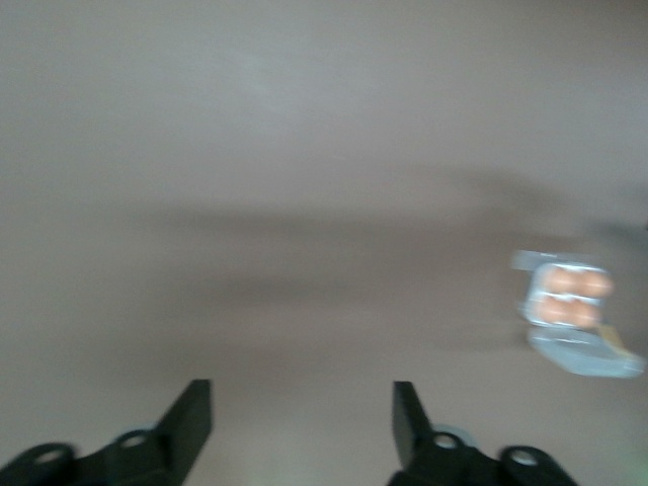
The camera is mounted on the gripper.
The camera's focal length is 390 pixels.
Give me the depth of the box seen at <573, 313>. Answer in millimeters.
about 572 millimeters
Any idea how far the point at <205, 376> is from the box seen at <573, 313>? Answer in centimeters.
about 55.1 centimeters
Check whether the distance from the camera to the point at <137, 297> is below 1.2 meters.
yes
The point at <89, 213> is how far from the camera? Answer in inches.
about 19.6 inches
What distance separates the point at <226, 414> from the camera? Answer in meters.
about 0.599 meters
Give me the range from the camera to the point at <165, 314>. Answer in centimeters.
about 54.7 centimeters
